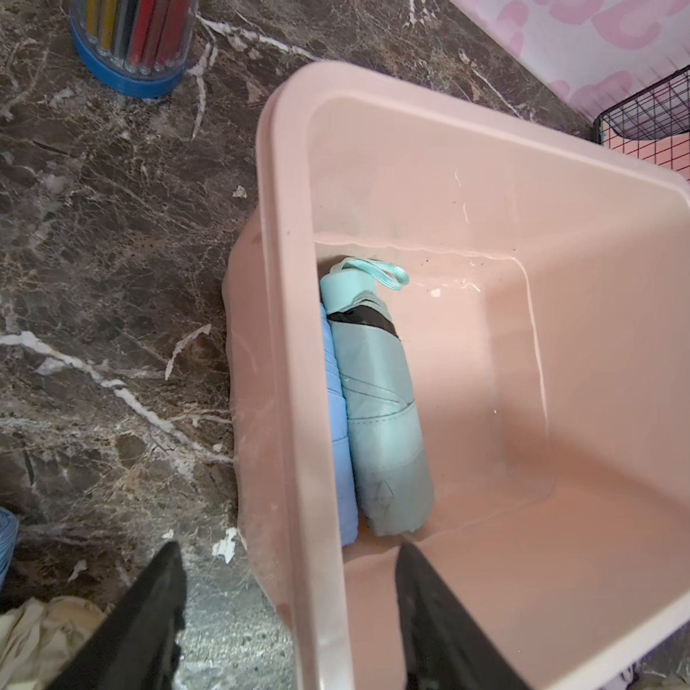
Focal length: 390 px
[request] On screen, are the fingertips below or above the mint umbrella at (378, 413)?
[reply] Below
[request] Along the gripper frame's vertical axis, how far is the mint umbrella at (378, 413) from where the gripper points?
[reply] Down: 5.0 cm
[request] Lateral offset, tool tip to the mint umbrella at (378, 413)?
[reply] Right: 5.3 cm
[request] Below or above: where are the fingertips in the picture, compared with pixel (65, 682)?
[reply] Above
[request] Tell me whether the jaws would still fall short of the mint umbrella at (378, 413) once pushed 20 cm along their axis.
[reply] Nope
